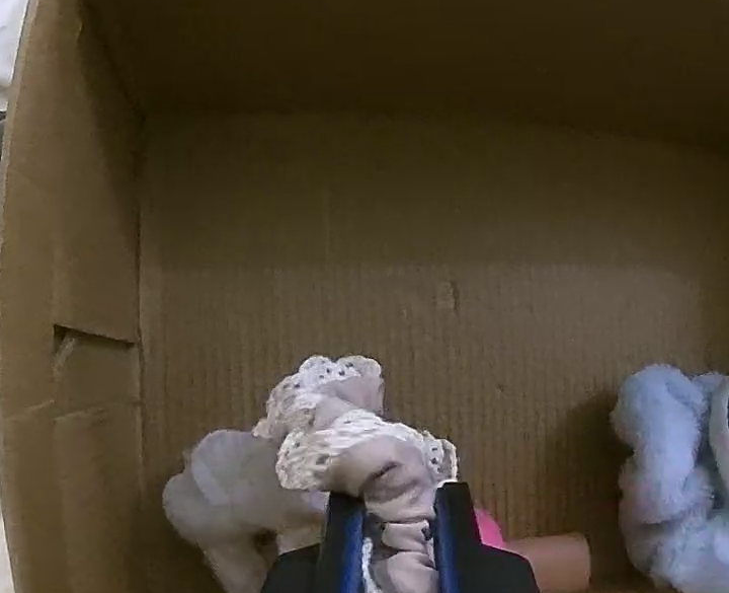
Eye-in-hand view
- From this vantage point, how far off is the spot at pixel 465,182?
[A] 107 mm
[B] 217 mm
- [B]
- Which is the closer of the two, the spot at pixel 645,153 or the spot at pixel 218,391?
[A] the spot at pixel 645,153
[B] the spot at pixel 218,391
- [B]
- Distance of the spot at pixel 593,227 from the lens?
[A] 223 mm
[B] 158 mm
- [A]
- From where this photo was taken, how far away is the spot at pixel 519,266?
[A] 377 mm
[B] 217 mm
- [B]
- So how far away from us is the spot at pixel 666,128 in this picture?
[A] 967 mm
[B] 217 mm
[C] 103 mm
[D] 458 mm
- [B]
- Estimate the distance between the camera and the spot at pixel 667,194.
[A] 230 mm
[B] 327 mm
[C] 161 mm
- [A]
